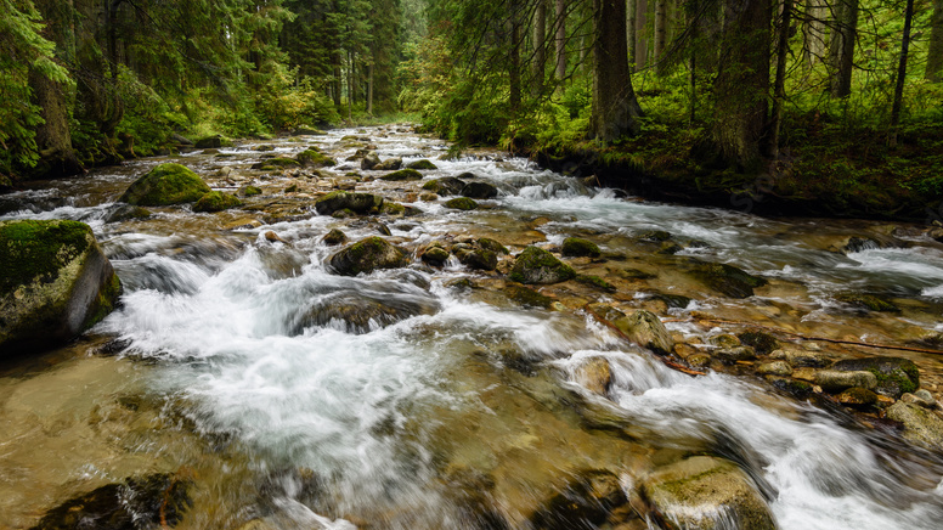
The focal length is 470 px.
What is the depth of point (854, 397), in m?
3.180
